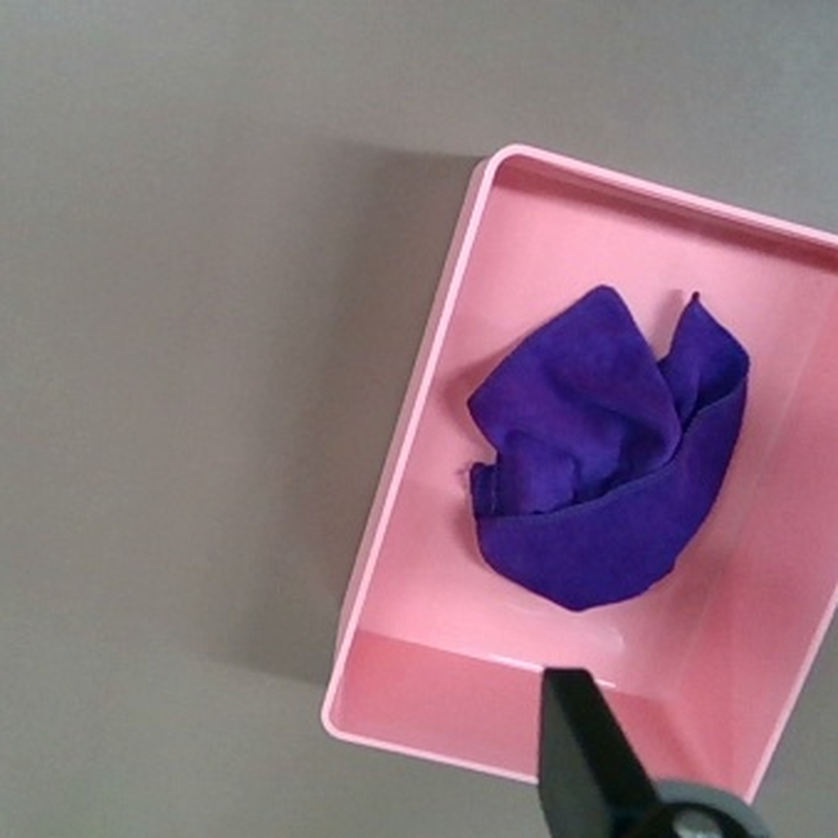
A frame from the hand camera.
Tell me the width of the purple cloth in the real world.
5.7 inches
